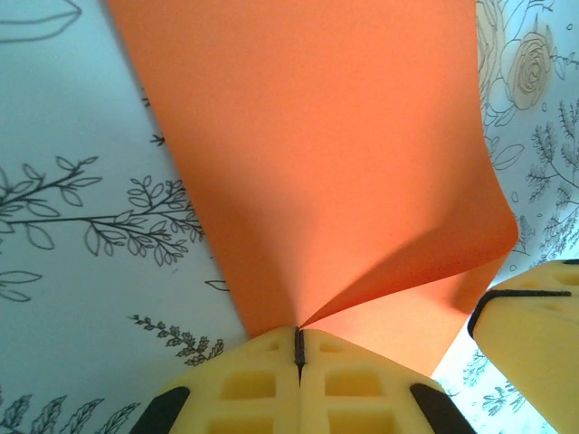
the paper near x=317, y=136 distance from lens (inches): 3
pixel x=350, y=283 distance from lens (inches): 4
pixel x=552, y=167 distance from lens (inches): 6
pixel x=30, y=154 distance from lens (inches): 2
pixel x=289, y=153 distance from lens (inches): 3
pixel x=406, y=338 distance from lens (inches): 5
